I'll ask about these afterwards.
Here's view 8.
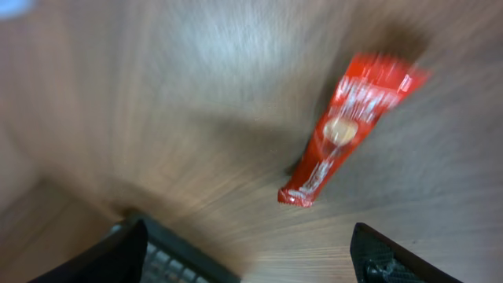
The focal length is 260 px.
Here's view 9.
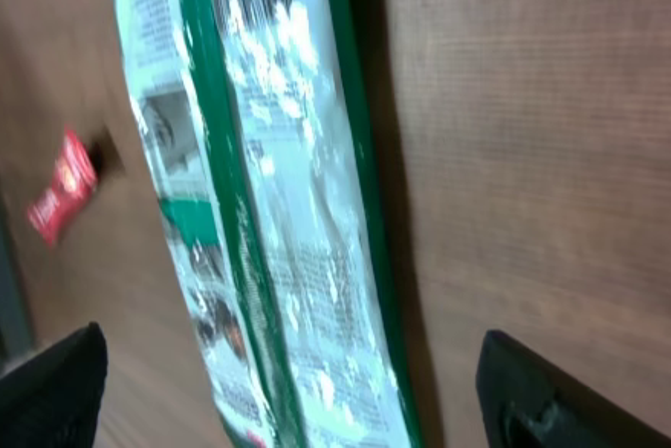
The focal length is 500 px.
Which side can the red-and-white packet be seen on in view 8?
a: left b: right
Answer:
b
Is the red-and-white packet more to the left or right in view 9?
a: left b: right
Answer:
a
